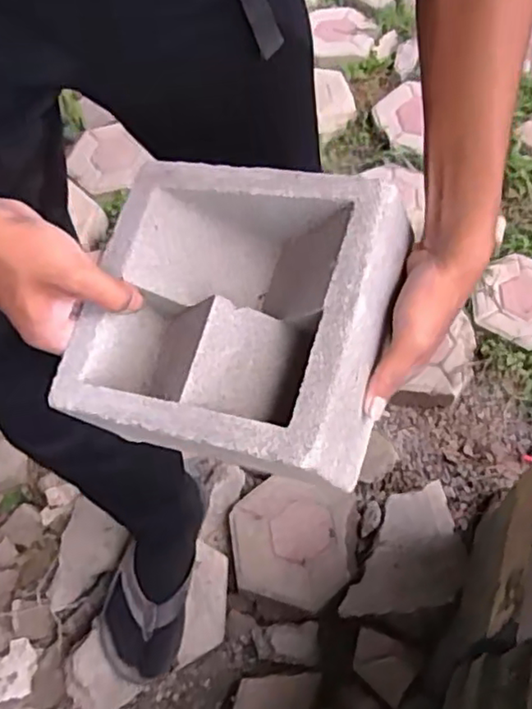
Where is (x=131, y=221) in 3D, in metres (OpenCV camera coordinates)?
(-0.095, -0.097, 0.482)

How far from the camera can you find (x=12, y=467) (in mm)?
1098

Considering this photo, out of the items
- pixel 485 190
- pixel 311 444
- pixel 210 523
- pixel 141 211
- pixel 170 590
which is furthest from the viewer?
pixel 210 523

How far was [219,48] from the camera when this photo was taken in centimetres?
54.1

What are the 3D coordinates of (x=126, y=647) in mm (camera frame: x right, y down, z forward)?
(-178, 383, 844)

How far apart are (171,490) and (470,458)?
0.508 meters

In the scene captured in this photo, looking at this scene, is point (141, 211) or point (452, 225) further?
point (141, 211)

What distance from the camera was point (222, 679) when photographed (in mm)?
891

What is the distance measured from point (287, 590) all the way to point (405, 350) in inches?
23.17

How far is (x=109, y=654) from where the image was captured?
839 mm

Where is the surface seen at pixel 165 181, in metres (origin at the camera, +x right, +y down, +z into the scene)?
(-0.072, -0.129, 0.490)

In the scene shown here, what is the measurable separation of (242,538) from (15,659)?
0.366m

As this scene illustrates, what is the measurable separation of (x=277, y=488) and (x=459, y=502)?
0.294 m

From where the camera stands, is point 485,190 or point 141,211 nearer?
point 485,190

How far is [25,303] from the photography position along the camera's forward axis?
426 mm

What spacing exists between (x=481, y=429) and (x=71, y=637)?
0.714 meters

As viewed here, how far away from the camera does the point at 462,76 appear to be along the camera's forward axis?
388mm

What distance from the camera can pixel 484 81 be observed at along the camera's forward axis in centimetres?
38.1

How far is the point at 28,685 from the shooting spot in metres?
0.930

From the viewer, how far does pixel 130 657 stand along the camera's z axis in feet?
2.746

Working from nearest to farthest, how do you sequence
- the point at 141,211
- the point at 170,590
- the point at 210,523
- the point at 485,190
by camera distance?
the point at 485,190 < the point at 141,211 < the point at 170,590 < the point at 210,523

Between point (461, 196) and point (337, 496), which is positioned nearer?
point (461, 196)

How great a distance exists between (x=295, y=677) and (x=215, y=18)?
76.6 cm
